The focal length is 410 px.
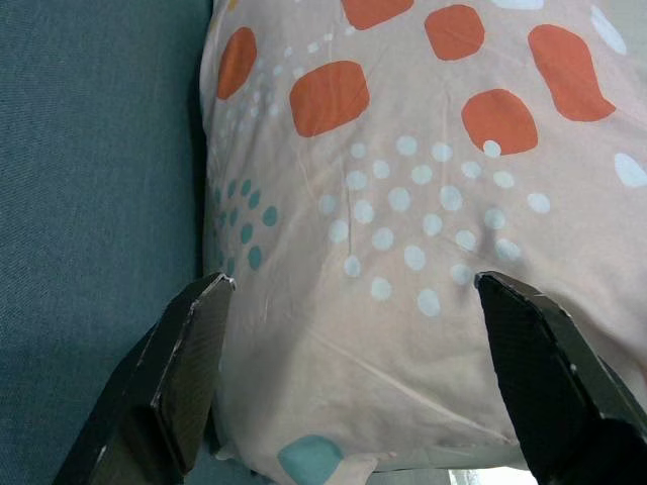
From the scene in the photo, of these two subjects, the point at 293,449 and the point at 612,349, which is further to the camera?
the point at 293,449

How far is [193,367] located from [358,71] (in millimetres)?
263

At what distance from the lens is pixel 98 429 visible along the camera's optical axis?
6.3 cm

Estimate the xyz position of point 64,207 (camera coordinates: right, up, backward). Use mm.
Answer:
(-135, 19, -208)

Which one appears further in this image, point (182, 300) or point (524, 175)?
point (524, 175)

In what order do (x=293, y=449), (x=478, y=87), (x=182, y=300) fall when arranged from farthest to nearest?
(x=478, y=87), (x=293, y=449), (x=182, y=300)

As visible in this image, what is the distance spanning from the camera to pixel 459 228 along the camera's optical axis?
0.790 feet

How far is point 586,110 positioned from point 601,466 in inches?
10.35

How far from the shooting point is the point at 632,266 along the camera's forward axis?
0.740 ft

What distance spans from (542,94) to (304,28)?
7.13 inches

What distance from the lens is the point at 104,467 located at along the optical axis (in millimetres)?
61

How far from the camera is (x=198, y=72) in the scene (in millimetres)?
463

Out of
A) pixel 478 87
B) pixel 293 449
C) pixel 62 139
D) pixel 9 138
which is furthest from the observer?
pixel 478 87

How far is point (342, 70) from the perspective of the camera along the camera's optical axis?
29.9cm

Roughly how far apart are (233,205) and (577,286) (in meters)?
0.233

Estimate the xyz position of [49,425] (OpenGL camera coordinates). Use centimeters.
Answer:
(-12.3, -7.9, -18.0)

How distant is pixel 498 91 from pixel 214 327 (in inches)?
9.83

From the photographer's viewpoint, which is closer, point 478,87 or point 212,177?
point 478,87

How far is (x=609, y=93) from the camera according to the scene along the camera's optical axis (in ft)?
0.913

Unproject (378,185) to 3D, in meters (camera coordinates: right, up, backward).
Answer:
(0.031, 0.037, -0.261)

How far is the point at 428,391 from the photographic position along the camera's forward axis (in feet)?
0.765

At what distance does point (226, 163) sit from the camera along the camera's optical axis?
334 millimetres
